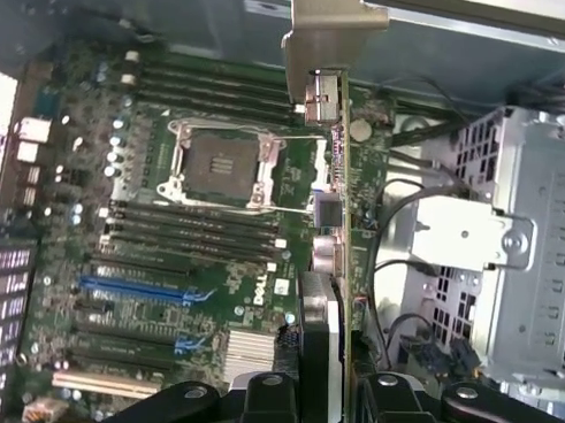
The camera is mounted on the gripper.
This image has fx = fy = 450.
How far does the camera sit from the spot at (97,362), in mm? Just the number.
391
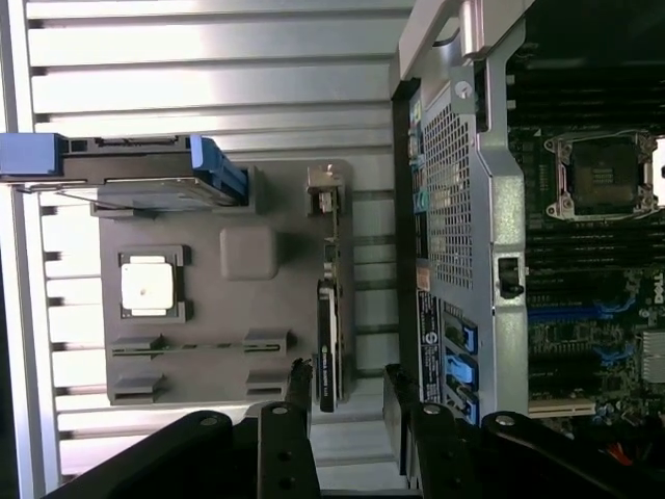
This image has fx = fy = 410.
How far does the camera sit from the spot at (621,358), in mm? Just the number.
354
